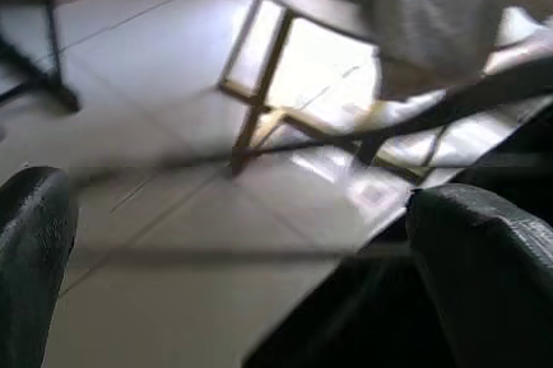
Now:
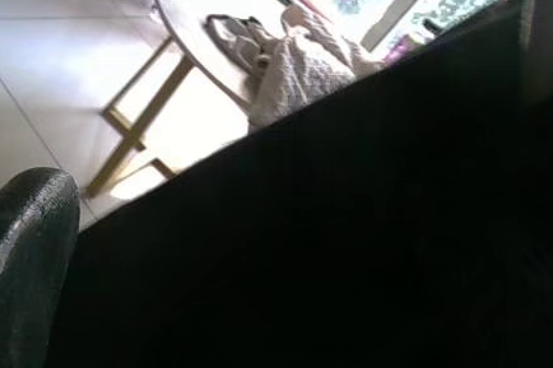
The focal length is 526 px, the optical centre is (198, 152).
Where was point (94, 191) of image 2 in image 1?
[237, 168]
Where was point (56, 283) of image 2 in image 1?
on the gripper
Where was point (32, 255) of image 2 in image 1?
on the gripper
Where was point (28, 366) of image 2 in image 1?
on the gripper
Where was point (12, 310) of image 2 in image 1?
on the gripper
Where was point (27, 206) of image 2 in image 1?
on the gripper
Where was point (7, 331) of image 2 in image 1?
on the gripper
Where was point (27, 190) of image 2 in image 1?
on the gripper
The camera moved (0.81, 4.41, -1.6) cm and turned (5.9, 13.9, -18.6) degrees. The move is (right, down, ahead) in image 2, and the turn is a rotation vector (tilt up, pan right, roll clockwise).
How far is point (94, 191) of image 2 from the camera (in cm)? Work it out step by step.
In image 1: (237, 168)
Lens distortion: small
Corrected for the turn = (237, 168) rotated by (-5.9, -13.9, 18.6) degrees = (94, 213)
Parallax in y = 213 - 191 = 22 px
Pixels from centre = 213 - 152 = 61 px
Depth = (focal length · move down - pixels from centre · move ahead) / parallax = (526 · 4.41 - 61 · (-1.6)) / 22 = (2319.66 - (-97.6)) / 22 = 2417.26 / 22 = 109.9 cm
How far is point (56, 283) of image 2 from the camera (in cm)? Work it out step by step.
In image 1: it moves with the camera, so can't triangulate
Estimated depth ≈ 8.9 cm
